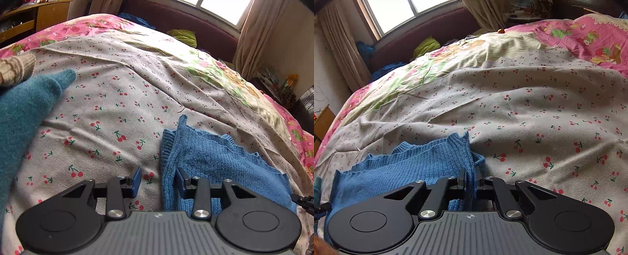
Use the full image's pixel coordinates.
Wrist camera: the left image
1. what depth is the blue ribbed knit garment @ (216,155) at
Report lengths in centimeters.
22.4
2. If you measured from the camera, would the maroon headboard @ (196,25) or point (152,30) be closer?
point (152,30)
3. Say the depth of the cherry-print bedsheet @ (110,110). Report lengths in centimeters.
20.6
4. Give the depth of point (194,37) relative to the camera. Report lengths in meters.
1.486
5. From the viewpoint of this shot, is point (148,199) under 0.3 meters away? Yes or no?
Yes.
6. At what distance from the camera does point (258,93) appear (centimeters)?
76.2
